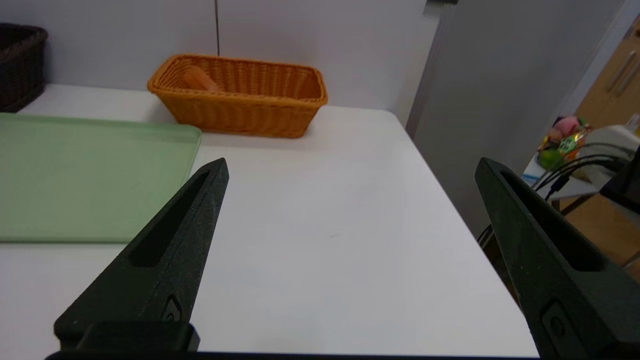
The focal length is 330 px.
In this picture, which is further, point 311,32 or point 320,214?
point 311,32

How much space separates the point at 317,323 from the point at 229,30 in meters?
0.56

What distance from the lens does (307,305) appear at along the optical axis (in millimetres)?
330

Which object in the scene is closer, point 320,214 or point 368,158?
point 320,214

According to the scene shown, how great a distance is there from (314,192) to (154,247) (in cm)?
39.7

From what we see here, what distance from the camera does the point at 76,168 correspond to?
442 mm

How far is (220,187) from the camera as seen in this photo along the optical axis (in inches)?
4.37

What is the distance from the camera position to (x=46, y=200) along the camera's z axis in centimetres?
39.1

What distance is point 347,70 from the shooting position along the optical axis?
0.70 metres

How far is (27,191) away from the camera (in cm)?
39.8

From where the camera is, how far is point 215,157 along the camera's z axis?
0.51 m

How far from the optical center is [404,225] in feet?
1.46

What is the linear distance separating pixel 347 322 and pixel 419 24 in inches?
23.96

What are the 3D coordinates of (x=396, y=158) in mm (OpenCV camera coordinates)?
(134, -43, 587)

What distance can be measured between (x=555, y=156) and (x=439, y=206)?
3.338ft

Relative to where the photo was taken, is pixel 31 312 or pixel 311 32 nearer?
pixel 31 312

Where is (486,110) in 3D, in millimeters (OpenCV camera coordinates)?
(433, -190, 852)

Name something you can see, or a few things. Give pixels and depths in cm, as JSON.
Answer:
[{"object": "orange basket", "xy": [240, 117], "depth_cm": 54.3}]
